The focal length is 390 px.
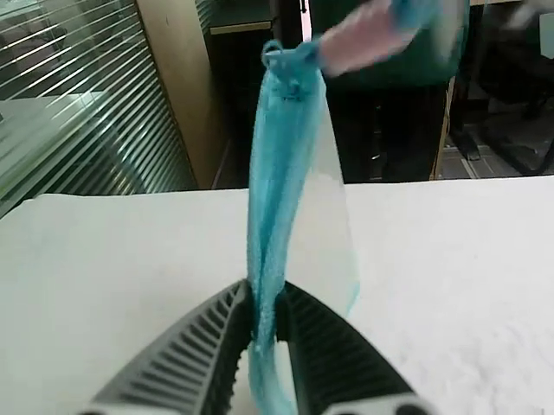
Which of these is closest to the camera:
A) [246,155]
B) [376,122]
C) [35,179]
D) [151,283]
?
[151,283]

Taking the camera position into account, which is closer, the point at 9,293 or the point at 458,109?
the point at 9,293

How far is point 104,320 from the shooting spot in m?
0.418

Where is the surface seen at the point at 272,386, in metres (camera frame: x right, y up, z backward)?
(-0.002, -0.060, -0.132)

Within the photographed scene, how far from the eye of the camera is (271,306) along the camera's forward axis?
12.8 cm

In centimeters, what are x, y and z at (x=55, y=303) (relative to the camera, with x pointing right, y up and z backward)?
(-25.2, -10.7, -44.7)

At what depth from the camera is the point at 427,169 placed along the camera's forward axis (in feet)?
3.947

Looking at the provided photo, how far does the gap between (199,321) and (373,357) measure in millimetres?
47

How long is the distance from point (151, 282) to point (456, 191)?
0.402 m

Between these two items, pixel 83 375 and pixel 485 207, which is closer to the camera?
pixel 83 375

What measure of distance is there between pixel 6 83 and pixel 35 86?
0.064 m

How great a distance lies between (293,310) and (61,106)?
2.684 ft

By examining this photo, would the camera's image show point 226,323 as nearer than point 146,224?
Yes

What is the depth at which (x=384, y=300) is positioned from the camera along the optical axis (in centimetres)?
39.4

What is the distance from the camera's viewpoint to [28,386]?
36.5 cm

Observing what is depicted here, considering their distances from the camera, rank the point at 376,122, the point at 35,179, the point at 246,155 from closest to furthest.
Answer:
the point at 35,179
the point at 376,122
the point at 246,155

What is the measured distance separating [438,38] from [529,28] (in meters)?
1.165

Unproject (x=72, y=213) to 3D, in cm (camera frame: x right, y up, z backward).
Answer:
(-30.8, -0.6, -58.8)

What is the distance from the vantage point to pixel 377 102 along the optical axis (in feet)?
3.617

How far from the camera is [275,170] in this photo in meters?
0.132

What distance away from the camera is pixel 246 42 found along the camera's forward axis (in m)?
1.767

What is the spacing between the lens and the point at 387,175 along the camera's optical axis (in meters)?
1.253

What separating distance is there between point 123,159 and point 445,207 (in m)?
0.775
